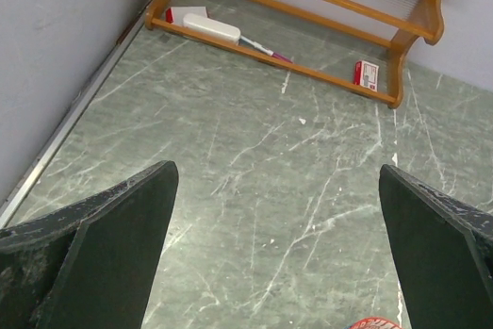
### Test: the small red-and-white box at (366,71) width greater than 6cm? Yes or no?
no

